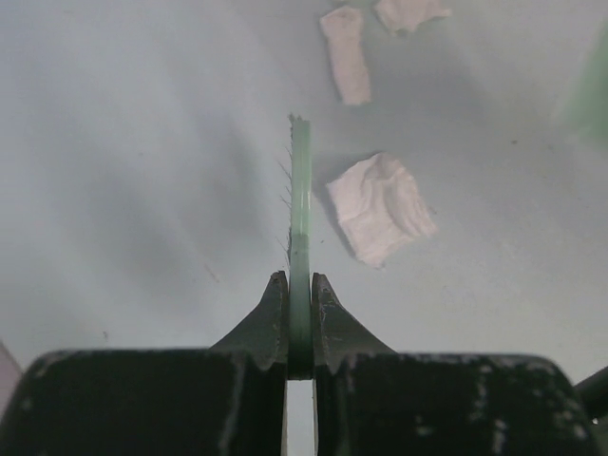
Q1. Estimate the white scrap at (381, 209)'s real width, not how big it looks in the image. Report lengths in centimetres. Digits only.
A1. 8.6

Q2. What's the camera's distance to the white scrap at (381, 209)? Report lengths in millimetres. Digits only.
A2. 380

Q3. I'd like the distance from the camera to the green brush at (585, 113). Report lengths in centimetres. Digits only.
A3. 36.3

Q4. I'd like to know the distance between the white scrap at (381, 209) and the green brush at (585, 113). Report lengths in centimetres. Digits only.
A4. 22.1

